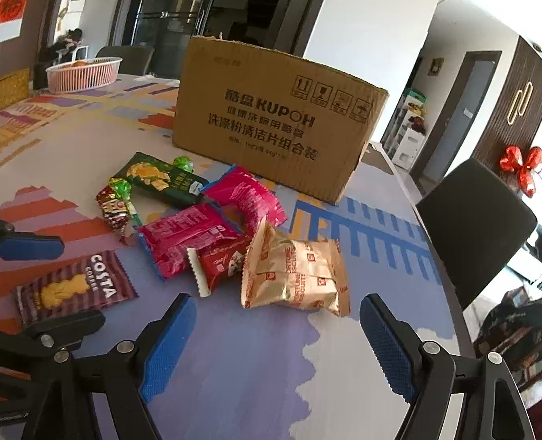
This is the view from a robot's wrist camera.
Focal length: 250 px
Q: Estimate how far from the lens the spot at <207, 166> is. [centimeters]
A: 29.2 centimeters
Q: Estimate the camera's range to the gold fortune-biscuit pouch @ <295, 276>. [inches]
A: 6.0 inches
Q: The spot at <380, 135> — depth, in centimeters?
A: 132.1 centimeters
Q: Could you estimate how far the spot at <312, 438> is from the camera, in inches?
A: 3.9 inches
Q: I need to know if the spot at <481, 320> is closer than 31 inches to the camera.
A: No
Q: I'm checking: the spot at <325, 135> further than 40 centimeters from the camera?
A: No
